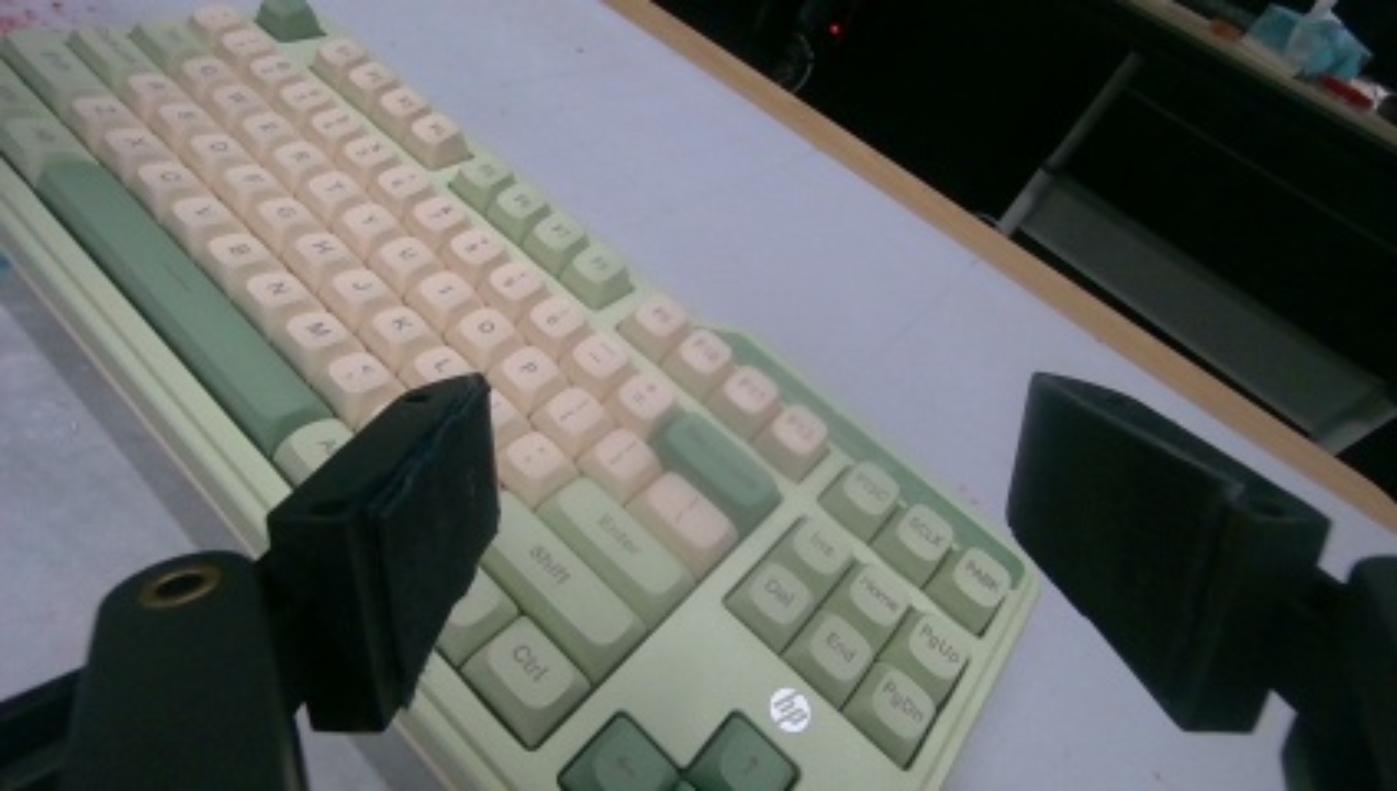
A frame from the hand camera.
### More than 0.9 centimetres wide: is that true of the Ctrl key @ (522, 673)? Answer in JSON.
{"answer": true}

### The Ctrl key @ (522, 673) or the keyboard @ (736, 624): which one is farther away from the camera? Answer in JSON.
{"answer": "keyboard"}

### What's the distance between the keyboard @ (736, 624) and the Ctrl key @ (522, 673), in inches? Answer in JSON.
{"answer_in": 2.1}

